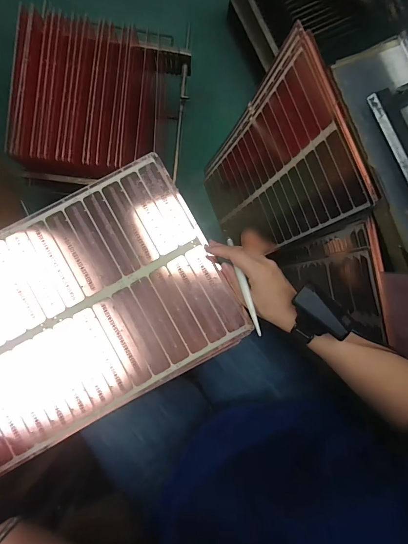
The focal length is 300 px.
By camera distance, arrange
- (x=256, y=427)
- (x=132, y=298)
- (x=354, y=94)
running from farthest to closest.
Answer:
1. (x=354, y=94)
2. (x=132, y=298)
3. (x=256, y=427)

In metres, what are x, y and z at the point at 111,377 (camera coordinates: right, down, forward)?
(-0.136, 0.155, 0.436)

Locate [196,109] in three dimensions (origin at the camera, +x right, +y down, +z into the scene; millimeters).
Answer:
(-26, -564, 1030)

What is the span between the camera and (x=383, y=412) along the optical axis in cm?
32.5

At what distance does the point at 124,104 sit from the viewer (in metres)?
0.666

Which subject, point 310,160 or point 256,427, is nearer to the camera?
point 256,427

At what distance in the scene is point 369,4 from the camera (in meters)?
0.658

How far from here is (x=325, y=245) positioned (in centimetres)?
69.1

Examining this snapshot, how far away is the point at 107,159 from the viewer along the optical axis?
65.9 centimetres

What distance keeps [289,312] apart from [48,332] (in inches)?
13.63

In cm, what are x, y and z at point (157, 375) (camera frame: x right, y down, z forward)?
(-6.8, 15.3, 43.9)

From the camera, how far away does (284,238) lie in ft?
2.409

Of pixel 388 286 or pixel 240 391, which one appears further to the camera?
pixel 388 286

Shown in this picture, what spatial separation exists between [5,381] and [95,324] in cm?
15.1

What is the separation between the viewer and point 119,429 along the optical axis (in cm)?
43.9

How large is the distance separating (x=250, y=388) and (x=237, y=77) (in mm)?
998

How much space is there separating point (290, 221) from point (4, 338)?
0.602 metres

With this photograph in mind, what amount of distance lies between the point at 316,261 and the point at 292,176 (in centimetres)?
22.7

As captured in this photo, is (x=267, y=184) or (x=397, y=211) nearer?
(x=397, y=211)

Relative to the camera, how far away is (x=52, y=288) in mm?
443

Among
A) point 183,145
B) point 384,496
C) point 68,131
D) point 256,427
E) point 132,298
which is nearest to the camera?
point 384,496

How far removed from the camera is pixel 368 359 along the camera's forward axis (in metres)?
0.333

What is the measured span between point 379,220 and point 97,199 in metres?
0.463
